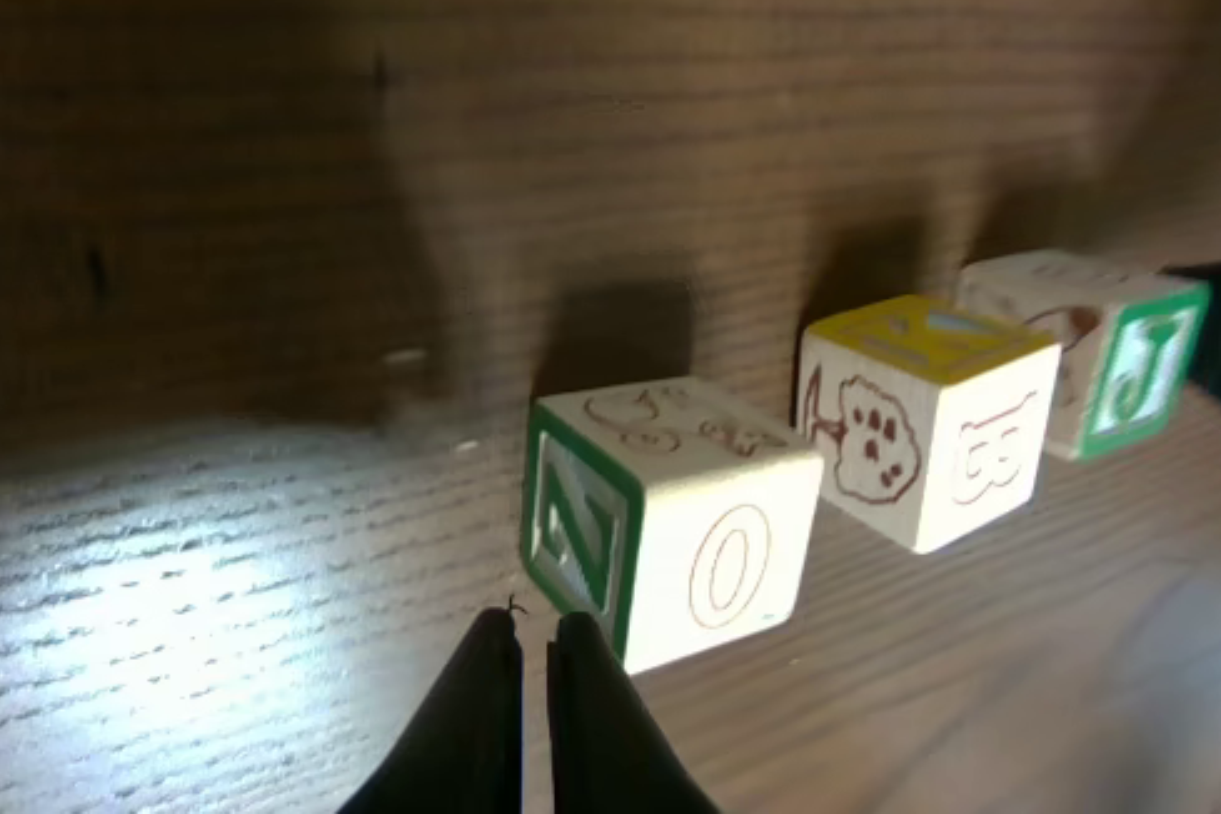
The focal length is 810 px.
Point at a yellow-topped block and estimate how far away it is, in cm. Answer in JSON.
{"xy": [925, 338], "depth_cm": 13.4}
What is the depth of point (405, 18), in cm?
9.5
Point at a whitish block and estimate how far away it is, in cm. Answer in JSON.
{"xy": [1119, 315], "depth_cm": 13.8}
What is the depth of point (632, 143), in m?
0.116
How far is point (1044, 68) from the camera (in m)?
0.153
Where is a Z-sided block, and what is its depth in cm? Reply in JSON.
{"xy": [670, 478], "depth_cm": 10.0}
